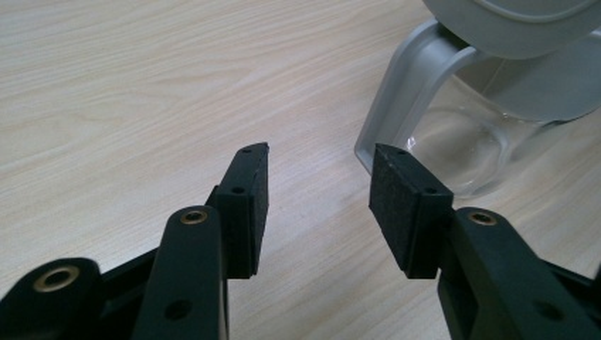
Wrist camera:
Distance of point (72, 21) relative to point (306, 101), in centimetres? 21.0 cm
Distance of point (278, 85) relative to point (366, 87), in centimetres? 6.6 cm
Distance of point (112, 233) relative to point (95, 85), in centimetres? 11.8 cm
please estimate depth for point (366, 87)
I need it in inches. 9.1 in
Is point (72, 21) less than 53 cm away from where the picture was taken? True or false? true
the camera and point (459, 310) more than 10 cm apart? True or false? false
